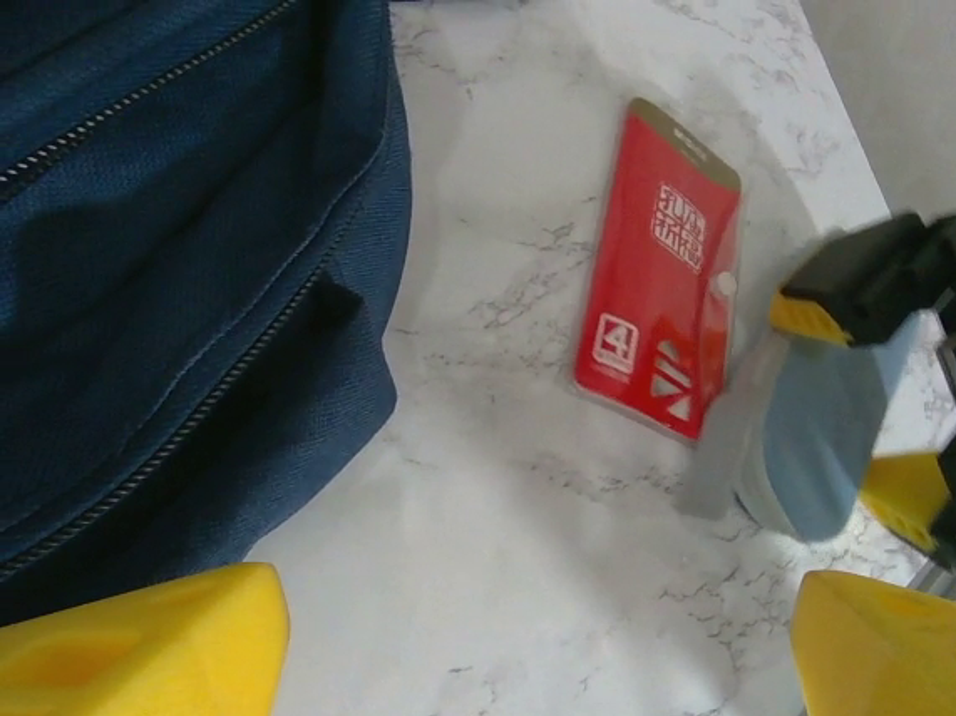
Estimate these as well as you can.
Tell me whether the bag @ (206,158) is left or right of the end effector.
Left
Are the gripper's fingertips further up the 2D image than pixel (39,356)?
No
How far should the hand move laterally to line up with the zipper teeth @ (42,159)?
Left 75mm
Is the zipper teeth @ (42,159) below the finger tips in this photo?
No
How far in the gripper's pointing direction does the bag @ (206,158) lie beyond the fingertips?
54mm
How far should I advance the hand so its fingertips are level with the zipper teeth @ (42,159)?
32mm
